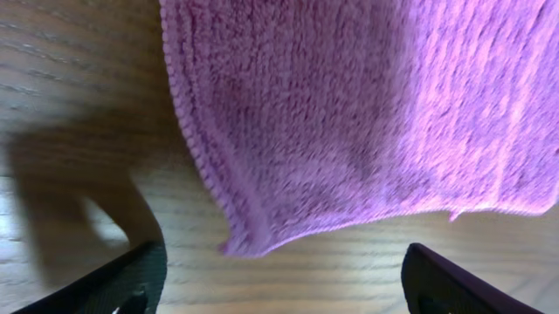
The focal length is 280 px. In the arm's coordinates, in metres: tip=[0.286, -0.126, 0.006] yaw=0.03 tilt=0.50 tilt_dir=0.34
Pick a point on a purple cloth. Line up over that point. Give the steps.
Purple cloth: at (368, 108)
Spot straight below the gripper: (261, 236)
Gap right in the image ≈ 0.044 m
Gap up in the image ≈ 0.047 m
Image right, in the arm's axes = (cos(yaw), sin(yaw)) = (cos(0.03), sin(0.03)) = (1.000, 0.030)
Image up, in the arm's axes = (-sin(yaw), cos(yaw)) = (-0.030, 1.000)
Move = gap right × image right + gap up × image up = 0.044 × (1.000, 0.030) + 0.047 × (-0.030, 1.000) = (0.043, 0.048) m
Target = tip + move = (0.286, -0.126) + (0.043, 0.048) = (0.329, -0.078) m
Distance to move = √(0.043² + 0.048²) = 0.064 m
Already lined up (within 0.02 m)? 0.064 ≥ 0.02, so no
